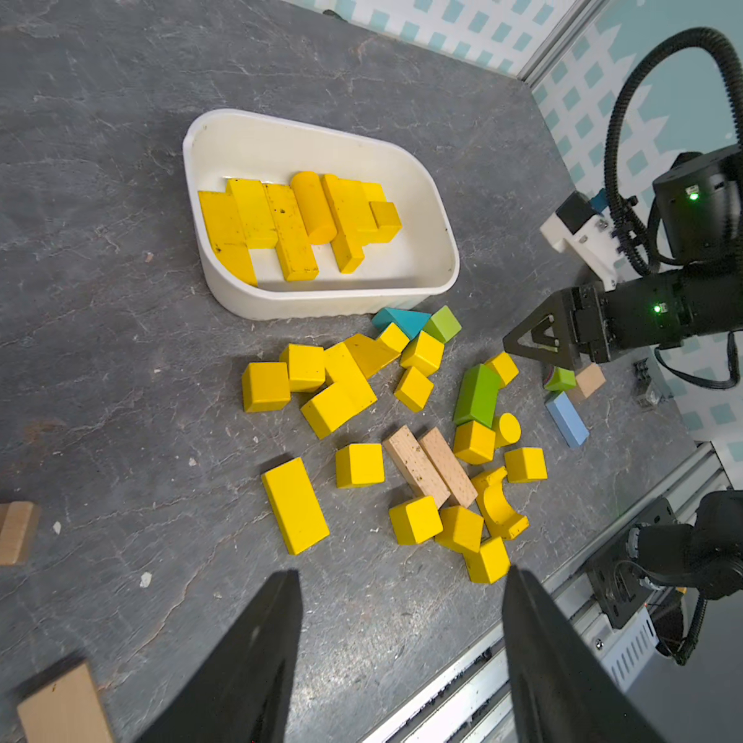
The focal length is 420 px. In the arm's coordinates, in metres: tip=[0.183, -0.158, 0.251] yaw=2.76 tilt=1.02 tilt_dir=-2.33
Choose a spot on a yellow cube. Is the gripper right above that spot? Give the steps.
Yellow cube: at (358, 460)
Going straight down, the gripper lands at: (218, 580)
Gap right in the image ≈ 0.088 m
Gap up in the image ≈ 0.079 m
Image right, in the arm's axes = (cos(yaw), sin(yaw)) = (cos(2.76), sin(2.76)) = (-0.928, 0.372)
Image up, in the arm's axes = (-sin(yaw), cos(yaw)) = (-0.372, -0.928)
Move = gap right × image right + gap up × image up = 0.088 × (-0.928, 0.372) + 0.079 × (-0.372, -0.928) = (-0.111, -0.041) m
Target = tip + move = (0.183, -0.158) + (-0.111, -0.041) = (0.072, -0.199) m
Distance to move = √((-0.111)² + (-0.041)²) = 0.118 m
Lined up (within 0.02 m)? 0.118 ≥ 0.02, so no
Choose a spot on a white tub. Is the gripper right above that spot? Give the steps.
White tub: at (238, 143)
Going straight down, the gripper lands at: (218, 580)
Gap right in the image ≈ -0.045 m, after correcting for the viewing angle (in raw pixels, the point is right of the landing spot)
Gap up in the image ≈ 0.318 m
Image right, in the arm's axes = (cos(yaw), sin(yaw)) = (cos(2.76), sin(2.76)) = (-0.928, 0.372)
Image up, in the arm's axes = (-sin(yaw), cos(yaw)) = (-0.372, -0.928)
Move = gap right × image right + gap up × image up = -0.045 × (-0.928, 0.372) + 0.318 × (-0.372, -0.928) = (-0.077, -0.312) m
Target = tip + move = (0.183, -0.158) + (-0.077, -0.312) = (0.106, -0.470) m
Distance to move = √((-0.077)² + (-0.312)²) = 0.321 m
Lined up (within 0.02 m)? 0.321 ≥ 0.02, so no
